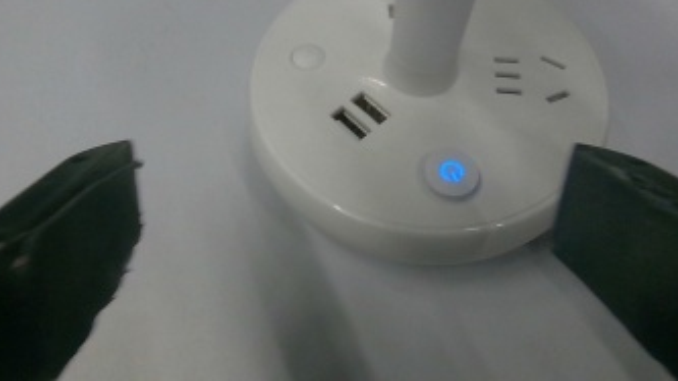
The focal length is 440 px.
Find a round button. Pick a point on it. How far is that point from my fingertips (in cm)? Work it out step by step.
Where the fingertips would meet: at (335, 162), depth ≈ 11.2 cm
Round button: at (453, 176), depth ≈ 12.5 cm
Ahead = object depth − fingertip depth = 12.5 − 11.2 = 1.3 cm
Right of the fingertips ≈ 3.4 cm
Down from the fingertips ≈ 0.5 cm
Straight-line distance = √(ahead² + right² + down²) = √(1.3² + 3.4² + 0.5²) = 3.7 cm
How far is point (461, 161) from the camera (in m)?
0.13
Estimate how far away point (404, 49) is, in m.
0.13
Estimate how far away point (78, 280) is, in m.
0.07
